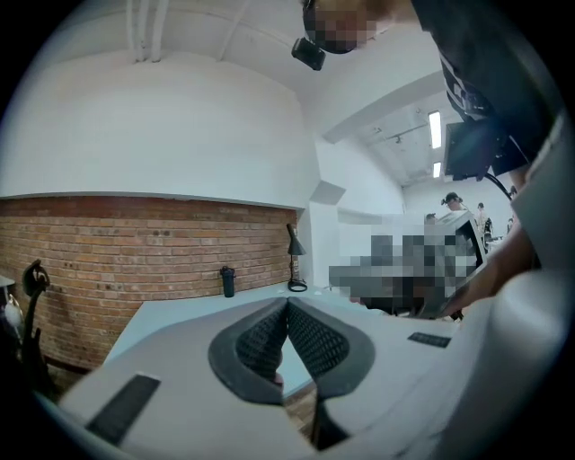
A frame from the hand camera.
The 3D distance between pixel column 367, row 172 and pixel column 250, row 154 comes to 2152 millimetres.
The 3D distance between pixel column 360, row 179 and pixel column 232, row 134 comes to 1879 millimetres.
The 3D distance between pixel column 314, row 238 and pixel column 240, row 207 comes to 646 millimetres.
Along the camera's viewing axis, pixel column 384, row 164 is 2868 millimetres out.
Out of pixel column 367, row 172 and pixel column 314, row 238, closest to the camera is pixel column 314, row 238.
